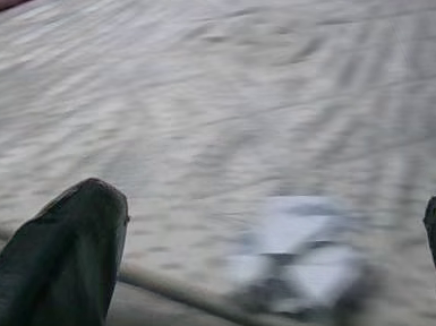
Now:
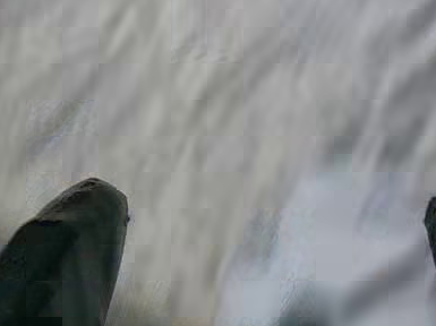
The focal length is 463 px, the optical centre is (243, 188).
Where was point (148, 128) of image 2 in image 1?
[159, 187]
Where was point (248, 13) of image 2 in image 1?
[209, 117]
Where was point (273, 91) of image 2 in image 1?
[234, 162]
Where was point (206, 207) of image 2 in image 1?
[205, 227]
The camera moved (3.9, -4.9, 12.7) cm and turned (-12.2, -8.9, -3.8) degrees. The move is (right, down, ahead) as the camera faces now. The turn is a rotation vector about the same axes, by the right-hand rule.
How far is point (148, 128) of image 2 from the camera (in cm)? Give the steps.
In image 1: (159, 187)
Lens distortion: small
With the camera's turn undone = (159, 187) rotated by (12.2, 8.9, 3.8) degrees = (234, 84)
Shift in x = 234 - 148 = 86 px
Pixels from centre = 234 - 243 = -9 px
Depth = (focal length × move right - pixels from centre × move ahead) / shift = (463 × 3.9 - (-9) × 12.7) / 86 = (1805.7 - (-114.3)) / 86 = 1920 / 86 = 22.3 cm
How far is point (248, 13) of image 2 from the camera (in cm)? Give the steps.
In image 1: (209, 117)
Lens distortion: small
With the camera's turn undone = (209, 117) rotated by (12.2, 8.9, 3.8) degrees = (290, 11)
Shift in x = 290 - 248 = 42 px
Pixels from centre = 290 - 243 = 47 px
Depth = (focal length × move right - pixels from centre × move ahead) / shift = (463 × 3.9 - 47 × 12.7) / 42 = (1805.7 - 596.9) / 42 = 1208.8 / 42 = 28.8 cm
